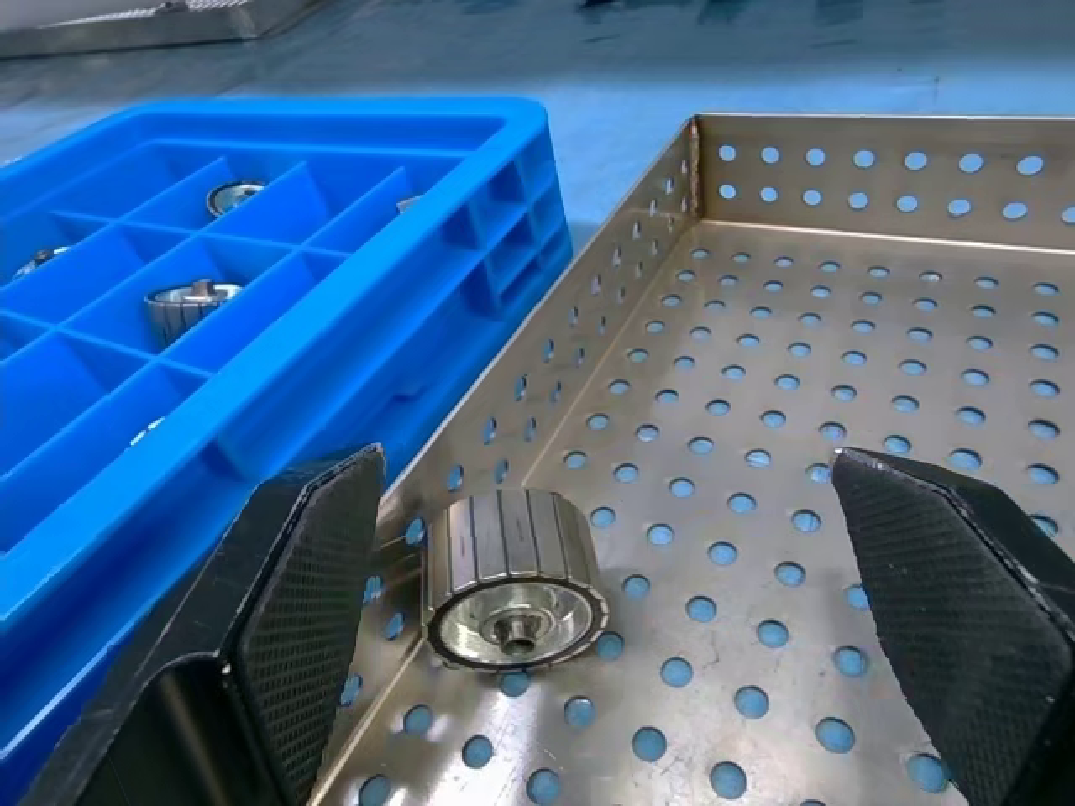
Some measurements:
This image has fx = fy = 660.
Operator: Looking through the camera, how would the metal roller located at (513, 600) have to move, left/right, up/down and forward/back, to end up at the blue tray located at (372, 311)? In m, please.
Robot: left by 0.035, up by 0.059, forward by 0.034
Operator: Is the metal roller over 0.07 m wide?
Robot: No
